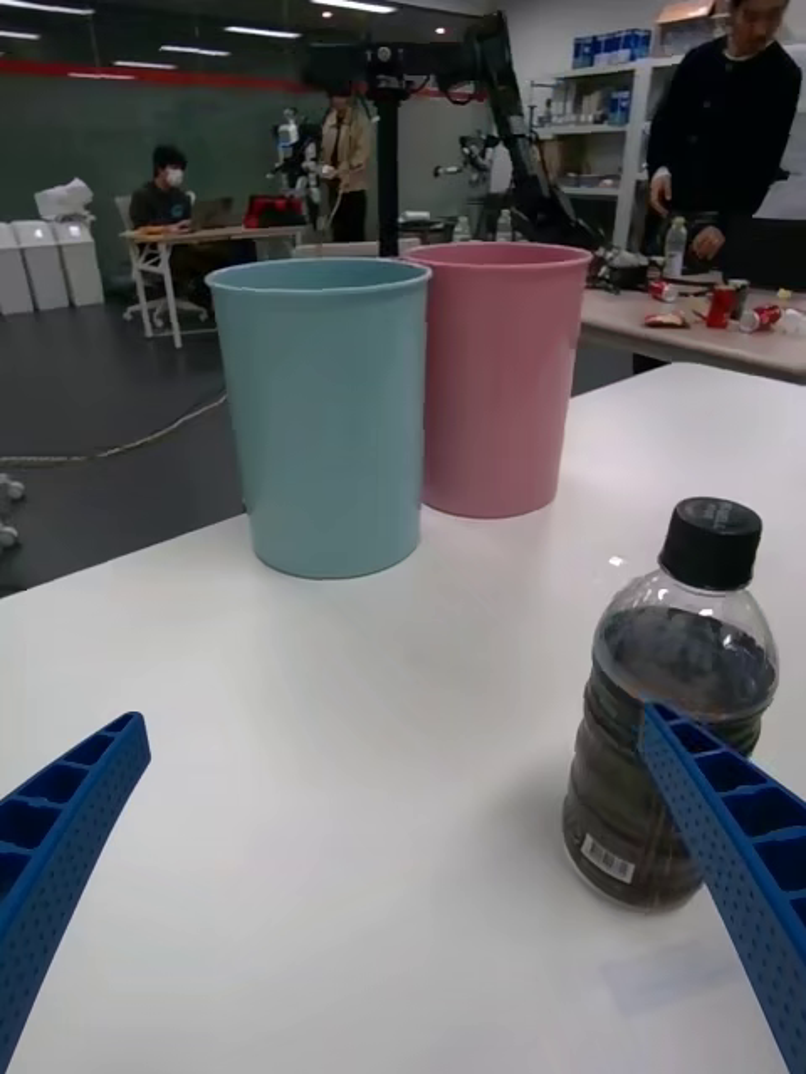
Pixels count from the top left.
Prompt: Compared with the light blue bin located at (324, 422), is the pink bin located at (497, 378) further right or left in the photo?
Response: right

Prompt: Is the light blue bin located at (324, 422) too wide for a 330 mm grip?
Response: no

